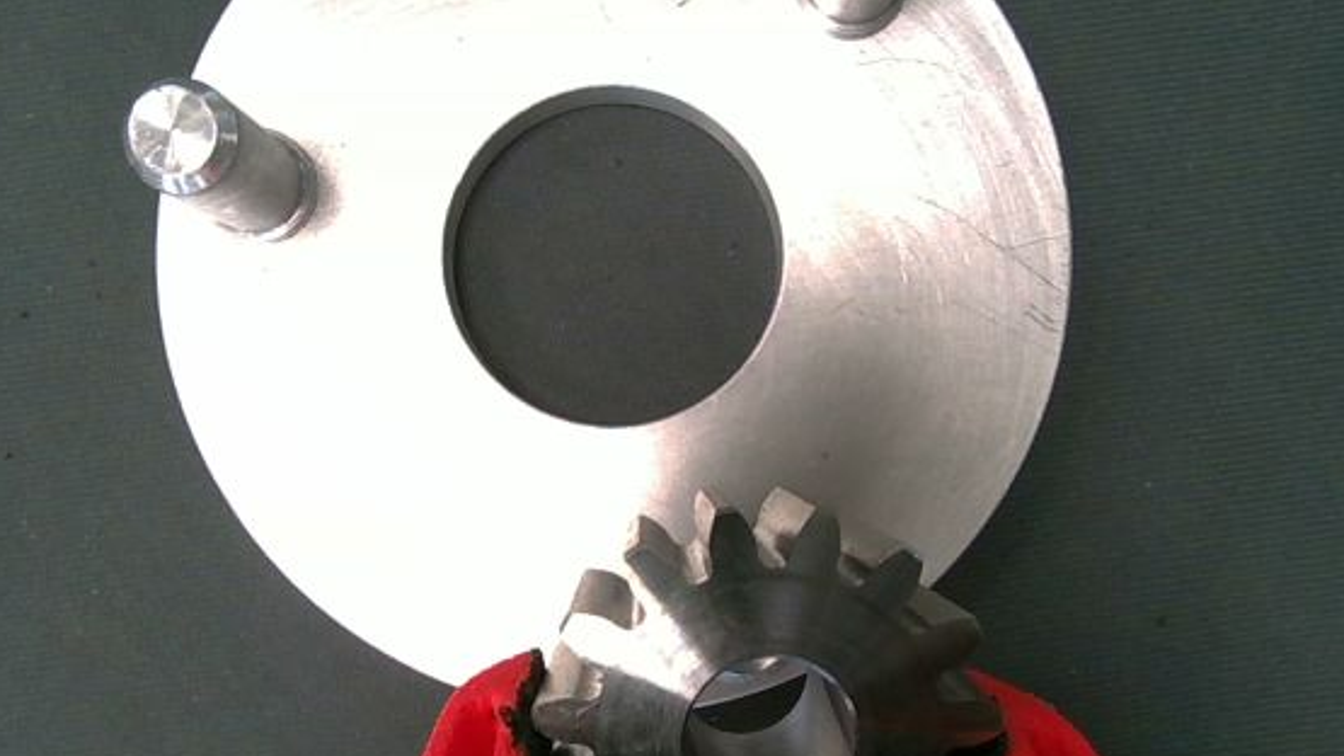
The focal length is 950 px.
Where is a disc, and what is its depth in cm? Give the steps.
Pixel: (422, 18)
Opposite edges: (158, 281), (1066, 281)
Apparent span = 1066 - 158 = 908 px
Actual span ≈ 13.4 cm
Depth = focal length × actual span / apparent span = 950 × 13.4 / 908 = 14.0 cm
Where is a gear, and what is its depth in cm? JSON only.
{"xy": [756, 752], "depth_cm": 8.8}
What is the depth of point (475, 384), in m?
0.139
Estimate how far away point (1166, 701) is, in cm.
14.7
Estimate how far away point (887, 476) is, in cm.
13.9
